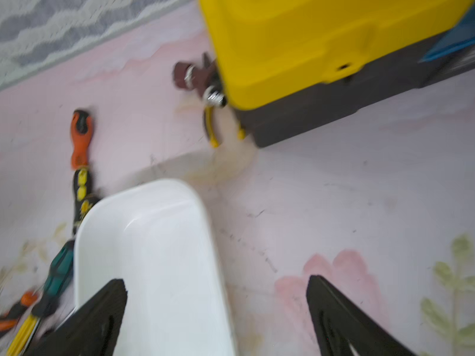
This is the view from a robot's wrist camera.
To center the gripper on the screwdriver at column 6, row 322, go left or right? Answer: Left.
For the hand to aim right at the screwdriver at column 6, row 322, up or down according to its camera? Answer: Down.
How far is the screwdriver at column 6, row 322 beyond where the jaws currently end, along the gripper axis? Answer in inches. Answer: 4.1 inches.
